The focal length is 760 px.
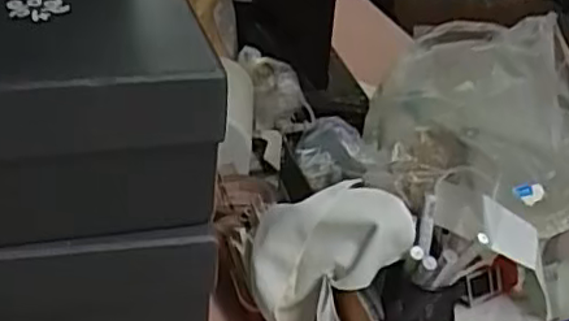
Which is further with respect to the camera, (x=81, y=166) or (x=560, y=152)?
(x=560, y=152)

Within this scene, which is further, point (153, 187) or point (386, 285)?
point (386, 285)

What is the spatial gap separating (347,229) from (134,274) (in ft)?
1.266

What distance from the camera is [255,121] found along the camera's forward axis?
3.874ft

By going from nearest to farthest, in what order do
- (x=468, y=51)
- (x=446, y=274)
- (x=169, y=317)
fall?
(x=169, y=317)
(x=446, y=274)
(x=468, y=51)

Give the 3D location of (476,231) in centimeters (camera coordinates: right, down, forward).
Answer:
(19.8, 7.4, 79.1)

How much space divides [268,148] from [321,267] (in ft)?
1.321

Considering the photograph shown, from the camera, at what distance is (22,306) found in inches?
15.80

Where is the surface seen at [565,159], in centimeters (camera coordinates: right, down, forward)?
(29.4, -0.1, 80.1)

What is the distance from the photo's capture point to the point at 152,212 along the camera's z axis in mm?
408

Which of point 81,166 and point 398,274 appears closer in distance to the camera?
point 81,166

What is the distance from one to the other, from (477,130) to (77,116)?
587mm

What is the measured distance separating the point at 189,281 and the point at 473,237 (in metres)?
0.455

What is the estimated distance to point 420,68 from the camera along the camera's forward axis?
103.3 cm

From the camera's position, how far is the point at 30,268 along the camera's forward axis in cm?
39.3

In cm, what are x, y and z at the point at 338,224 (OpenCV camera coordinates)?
(5.4, 6.4, 77.0)

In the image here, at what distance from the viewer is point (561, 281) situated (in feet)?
2.819

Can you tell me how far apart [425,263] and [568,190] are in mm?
175

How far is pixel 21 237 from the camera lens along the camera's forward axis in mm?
386

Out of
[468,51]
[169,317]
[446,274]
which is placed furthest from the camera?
[468,51]

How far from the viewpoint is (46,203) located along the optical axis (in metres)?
0.381

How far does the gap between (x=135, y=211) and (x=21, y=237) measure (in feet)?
0.195

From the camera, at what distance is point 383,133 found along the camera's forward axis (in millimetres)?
1011
